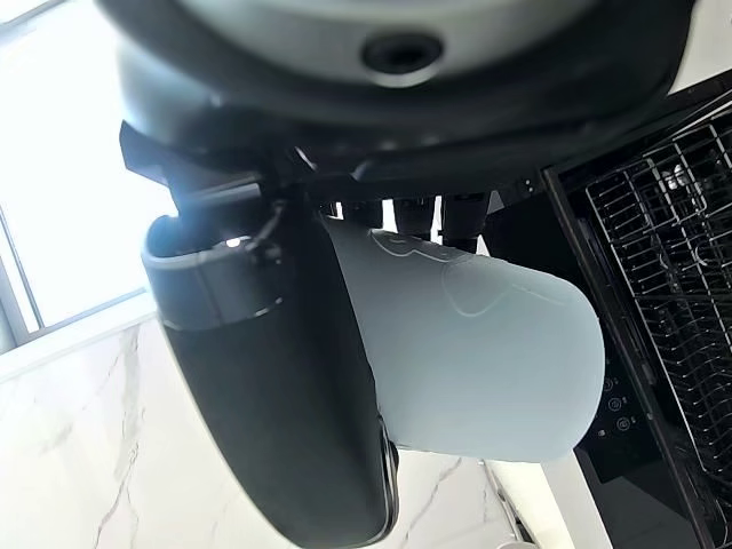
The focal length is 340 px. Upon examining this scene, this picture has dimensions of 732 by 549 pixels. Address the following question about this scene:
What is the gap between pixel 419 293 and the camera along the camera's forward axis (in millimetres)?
94

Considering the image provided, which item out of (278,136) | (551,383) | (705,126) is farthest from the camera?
(705,126)

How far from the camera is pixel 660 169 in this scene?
36.2 centimetres

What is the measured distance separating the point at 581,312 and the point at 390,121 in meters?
0.09

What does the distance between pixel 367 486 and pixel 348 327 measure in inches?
1.33

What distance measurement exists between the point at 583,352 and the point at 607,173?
0.36 meters

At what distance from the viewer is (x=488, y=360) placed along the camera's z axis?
0.10 metres

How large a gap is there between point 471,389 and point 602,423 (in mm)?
356

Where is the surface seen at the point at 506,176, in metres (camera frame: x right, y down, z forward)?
(0.030, -0.023, 0.072)

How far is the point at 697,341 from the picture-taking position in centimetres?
35.9

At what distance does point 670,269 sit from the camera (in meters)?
0.36

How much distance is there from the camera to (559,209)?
362mm

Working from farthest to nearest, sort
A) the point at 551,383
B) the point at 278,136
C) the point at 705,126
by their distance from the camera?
the point at 705,126 → the point at 551,383 → the point at 278,136

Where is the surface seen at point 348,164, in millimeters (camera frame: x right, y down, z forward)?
(-3, -20, 55)

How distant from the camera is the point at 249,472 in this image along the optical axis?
63 mm

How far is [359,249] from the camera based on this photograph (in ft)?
0.31

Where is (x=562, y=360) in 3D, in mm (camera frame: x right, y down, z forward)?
(57, 21, 99)

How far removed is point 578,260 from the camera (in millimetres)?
360

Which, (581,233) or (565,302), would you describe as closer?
(565,302)

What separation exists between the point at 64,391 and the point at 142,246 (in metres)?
1.10

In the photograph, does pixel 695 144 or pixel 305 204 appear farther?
pixel 695 144

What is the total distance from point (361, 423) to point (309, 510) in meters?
0.02

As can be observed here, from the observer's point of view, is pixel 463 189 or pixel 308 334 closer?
pixel 308 334
